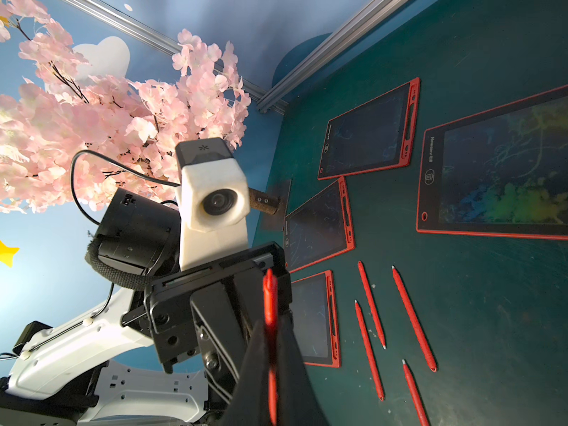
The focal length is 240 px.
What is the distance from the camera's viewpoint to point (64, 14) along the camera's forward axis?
1.828 ft

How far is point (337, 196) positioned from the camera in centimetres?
49.5

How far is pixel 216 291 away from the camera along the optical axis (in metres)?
0.149

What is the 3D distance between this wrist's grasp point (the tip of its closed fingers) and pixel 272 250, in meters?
0.089

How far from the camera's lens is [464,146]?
1.045 feet

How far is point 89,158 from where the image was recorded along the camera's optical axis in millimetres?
386

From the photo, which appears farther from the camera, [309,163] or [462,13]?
[309,163]

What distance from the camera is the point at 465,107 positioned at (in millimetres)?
328

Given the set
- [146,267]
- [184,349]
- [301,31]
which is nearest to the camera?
[184,349]

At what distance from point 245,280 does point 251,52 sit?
2.261 feet

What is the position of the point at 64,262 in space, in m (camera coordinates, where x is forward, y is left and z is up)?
(0.591, 0.574, -0.119)

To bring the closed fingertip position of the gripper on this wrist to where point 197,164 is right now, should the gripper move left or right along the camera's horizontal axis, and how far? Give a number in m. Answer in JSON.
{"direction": "left", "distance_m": 0.043}

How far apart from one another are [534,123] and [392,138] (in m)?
0.171

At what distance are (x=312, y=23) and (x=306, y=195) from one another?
369mm

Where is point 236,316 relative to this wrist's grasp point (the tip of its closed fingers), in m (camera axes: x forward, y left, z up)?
(0.046, 0.022, -0.012)

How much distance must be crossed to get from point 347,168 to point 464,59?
228 millimetres

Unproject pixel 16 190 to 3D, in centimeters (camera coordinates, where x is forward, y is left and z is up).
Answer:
(34.3, 42.0, 3.2)

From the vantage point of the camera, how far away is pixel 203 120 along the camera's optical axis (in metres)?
0.409

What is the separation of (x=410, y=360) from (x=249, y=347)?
0.316 m

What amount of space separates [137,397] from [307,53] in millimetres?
764

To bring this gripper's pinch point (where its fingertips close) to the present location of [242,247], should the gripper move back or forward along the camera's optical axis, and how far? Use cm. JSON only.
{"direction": "forward", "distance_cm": 7.8}

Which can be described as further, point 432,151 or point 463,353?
point 432,151

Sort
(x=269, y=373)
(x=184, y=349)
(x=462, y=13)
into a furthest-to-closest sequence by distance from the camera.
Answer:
1. (x=462, y=13)
2. (x=184, y=349)
3. (x=269, y=373)

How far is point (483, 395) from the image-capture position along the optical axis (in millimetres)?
256

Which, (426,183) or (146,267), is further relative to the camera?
(426,183)

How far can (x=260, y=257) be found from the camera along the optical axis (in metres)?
0.179

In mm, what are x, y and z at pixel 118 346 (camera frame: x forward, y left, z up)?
(289, 205, -152)
